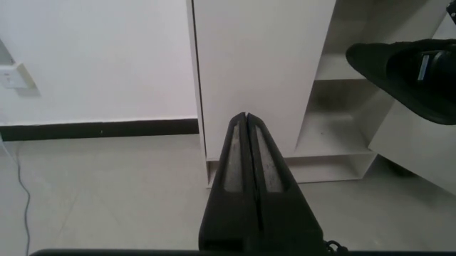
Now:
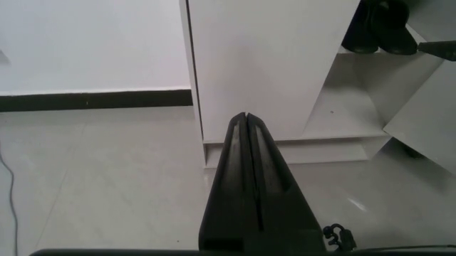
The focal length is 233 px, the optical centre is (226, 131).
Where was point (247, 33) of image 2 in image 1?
[243, 62]
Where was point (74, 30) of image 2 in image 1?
[98, 68]
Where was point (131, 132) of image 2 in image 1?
[140, 157]
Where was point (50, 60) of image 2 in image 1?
[74, 93]
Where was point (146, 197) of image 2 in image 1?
[152, 215]
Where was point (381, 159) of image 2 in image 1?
[372, 179]
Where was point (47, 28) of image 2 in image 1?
[76, 67]
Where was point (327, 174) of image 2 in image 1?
[323, 193]
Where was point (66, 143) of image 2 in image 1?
[80, 167]
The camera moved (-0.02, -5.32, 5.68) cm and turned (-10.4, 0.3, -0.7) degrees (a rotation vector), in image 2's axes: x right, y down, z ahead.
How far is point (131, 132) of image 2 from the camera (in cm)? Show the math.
In image 1: (140, 157)
Lens distortion: small
With the camera's turn undone = (140, 157) rotated by (10.4, -0.3, 0.7) degrees = (139, 114)
Shift in y = 114 - 132 = -18 px
Pixels from centre = 114 - 131 = -17 px
Depth = (focal length * move down - pixels from centre * move ahead) / shift = (233 * (-5.32) - (-17) * 5.68) / (-18) = (-1239.56 - (-96.56)) / (-18) = -1143 / (-18) = 63.5 cm
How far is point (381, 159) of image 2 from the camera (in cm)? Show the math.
In image 1: (372, 179)
Lens distortion: small
With the camera's turn undone = (372, 179) rotated by (10.4, -0.3, 0.7) degrees = (367, 138)
Shift in y = 138 - 159 = -21 px
Pixels from centre = 138 - 131 = 7 px
Depth = (focal length * move down - pixels from centre * move ahead) / shift = (233 * (-5.32) - 7 * 5.68) / (-21) = (-1239.56 - 39.76) / (-21) = -1279.32 / (-21) = 60.9 cm
